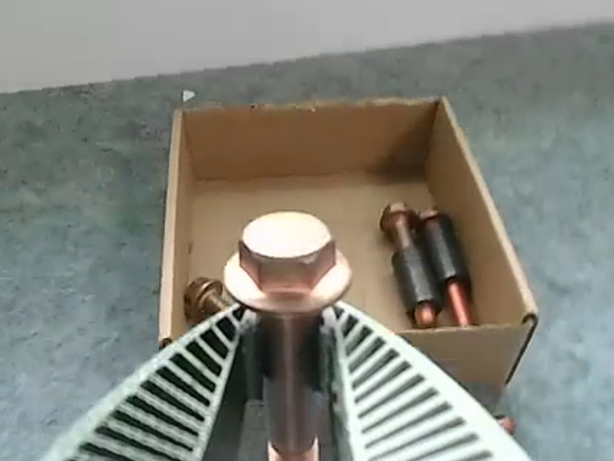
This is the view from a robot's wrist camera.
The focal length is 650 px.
From the lens, pixel (98, 107) is about 436 millimeters away.
Of the copper bolt at (288, 307) and pixel (200, 57), the lower depth value goes to the copper bolt at (288, 307).
The z-distance from the camera to pixel (41, 46) is 423 millimeters.
The camera sees pixel (380, 431) at a depth of 94 millimeters.
Seen from the camera, pixel (523, 190) lies at a depth of 389 millimeters.
Seen from the camera, pixel (200, 142) lies at a depth of 357 millimeters.
From the viewpoint of this photo, pixel (182, 149) is 333 millimeters away.
